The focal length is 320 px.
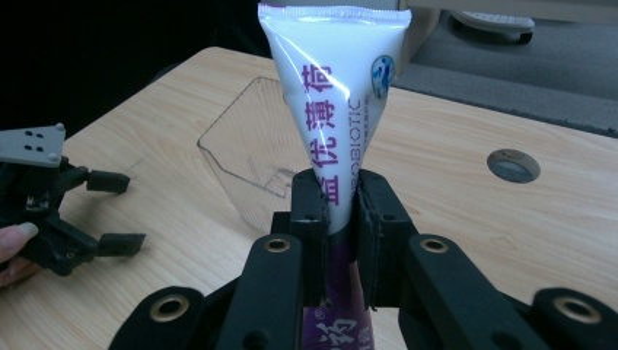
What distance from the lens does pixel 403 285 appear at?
7.7 cm

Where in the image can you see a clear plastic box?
[248,146]

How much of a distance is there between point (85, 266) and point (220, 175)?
0.598 ft

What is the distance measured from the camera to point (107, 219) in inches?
13.93

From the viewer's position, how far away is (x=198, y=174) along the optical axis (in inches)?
15.07

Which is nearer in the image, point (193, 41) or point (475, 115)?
point (475, 115)

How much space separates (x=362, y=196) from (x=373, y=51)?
3.9 centimetres

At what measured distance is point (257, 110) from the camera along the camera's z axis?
0.30 meters

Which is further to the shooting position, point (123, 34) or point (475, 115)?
point (123, 34)

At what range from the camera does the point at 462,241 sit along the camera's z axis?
287 mm

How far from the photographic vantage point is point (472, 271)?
6.1 cm

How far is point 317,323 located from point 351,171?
4.7 centimetres

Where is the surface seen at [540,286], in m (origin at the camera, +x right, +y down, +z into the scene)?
(0.187, 0.090, 0.253)

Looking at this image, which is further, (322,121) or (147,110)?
(147,110)

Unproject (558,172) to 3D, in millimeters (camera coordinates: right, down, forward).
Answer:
(257, -2, 322)

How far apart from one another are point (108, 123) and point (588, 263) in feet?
1.96

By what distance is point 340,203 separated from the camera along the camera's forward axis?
90 mm

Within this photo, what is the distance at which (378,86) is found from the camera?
0.08m
